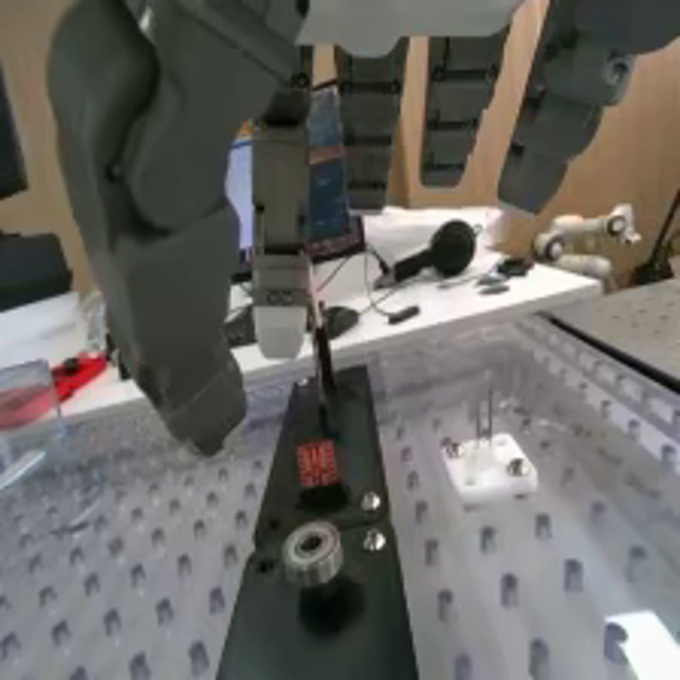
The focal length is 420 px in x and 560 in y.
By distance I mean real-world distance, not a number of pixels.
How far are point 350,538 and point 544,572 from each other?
3.13 inches

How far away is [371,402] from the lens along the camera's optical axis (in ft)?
1.010

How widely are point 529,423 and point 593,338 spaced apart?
138 millimetres

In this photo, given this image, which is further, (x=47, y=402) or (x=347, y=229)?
(x=347, y=229)

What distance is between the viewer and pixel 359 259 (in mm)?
1140

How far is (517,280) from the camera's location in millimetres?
833

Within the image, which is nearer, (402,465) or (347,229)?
(402,465)

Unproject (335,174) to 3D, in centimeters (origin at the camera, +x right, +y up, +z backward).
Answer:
(-2.2, 29.9, -100.7)

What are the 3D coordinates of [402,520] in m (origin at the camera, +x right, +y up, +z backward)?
(0.028, -0.067, -0.202)

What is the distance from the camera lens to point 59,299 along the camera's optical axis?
48.76 inches

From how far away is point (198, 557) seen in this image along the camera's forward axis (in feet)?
0.692

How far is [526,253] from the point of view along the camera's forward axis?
250.3 cm

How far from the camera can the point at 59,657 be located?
17.5 centimetres

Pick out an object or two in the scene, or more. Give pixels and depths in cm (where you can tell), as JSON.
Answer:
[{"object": "black plate", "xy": [371, 608], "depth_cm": 15.2}, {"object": "silver ring-shaped bearing", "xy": [314, 554]}]

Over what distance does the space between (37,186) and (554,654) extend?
3.267m

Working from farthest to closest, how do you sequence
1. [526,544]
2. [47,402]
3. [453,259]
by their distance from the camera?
[453,259] → [47,402] → [526,544]

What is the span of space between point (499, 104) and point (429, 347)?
234.5 centimetres

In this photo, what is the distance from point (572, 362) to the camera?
309 mm
